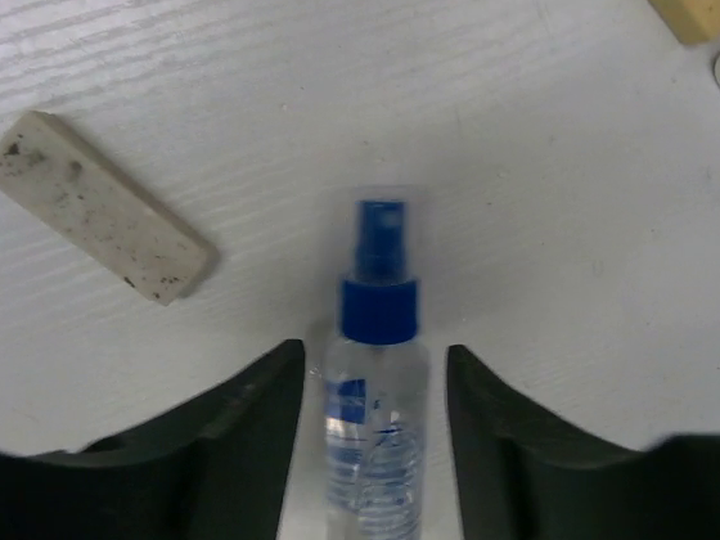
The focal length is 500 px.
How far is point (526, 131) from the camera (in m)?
0.15
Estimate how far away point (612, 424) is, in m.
0.20
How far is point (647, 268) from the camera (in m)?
0.17
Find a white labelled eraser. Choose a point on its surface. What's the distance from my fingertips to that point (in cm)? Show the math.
Where the fingertips would meet: pixel (372, 352), depth ≈ 14.9 cm
White labelled eraser: pixel (43, 165), depth ≈ 12.1 cm
Forward = object depth - fingertip depth = 12.1 - 14.9 = -2.8 cm
Right of the fingertips ≈ -7.9 cm
Down from the fingertips ≈ -4.8 cm
Distance = √(forward² + right² + down²) = √((-2.8)² + (-7.9)² + (-4.8)²) = 9.7 cm
